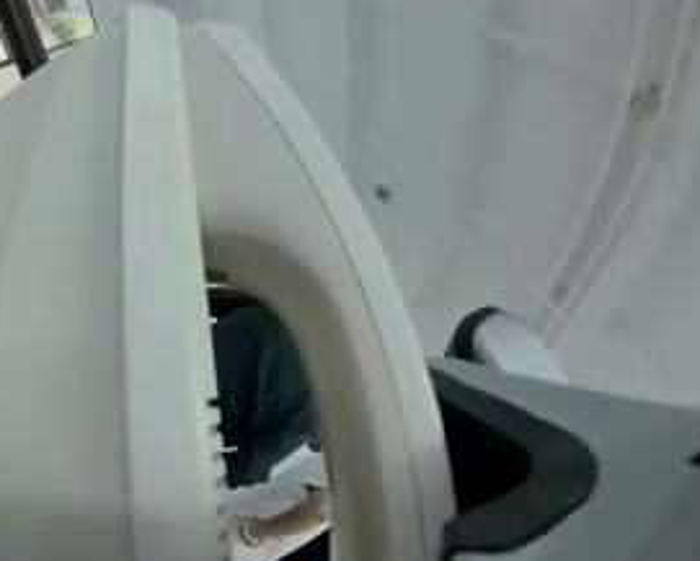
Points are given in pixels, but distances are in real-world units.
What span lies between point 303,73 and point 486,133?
98.09 inches

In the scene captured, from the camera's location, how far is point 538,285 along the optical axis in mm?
3262

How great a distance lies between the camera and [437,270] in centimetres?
418.4

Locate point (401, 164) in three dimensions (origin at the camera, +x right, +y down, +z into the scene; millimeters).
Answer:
(541, -1109, 3873)

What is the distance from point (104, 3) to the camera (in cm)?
460.1

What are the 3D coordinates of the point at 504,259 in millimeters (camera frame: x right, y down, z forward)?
(1290, -137, 3432)

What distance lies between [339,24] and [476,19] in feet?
5.139

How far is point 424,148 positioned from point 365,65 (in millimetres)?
995

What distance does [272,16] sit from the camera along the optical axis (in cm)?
410.6

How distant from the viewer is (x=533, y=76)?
2.427 metres

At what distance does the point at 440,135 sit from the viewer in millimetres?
3327

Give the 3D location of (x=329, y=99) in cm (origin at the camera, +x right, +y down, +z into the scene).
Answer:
(-14.4, -203.6, 422.7)

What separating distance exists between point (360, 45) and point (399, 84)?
584mm

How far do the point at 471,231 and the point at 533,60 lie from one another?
155.2 centimetres

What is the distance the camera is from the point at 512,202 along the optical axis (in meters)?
3.100

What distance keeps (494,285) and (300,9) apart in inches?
135.80

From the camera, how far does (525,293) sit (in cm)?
340.7

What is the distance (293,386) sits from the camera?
1148 mm
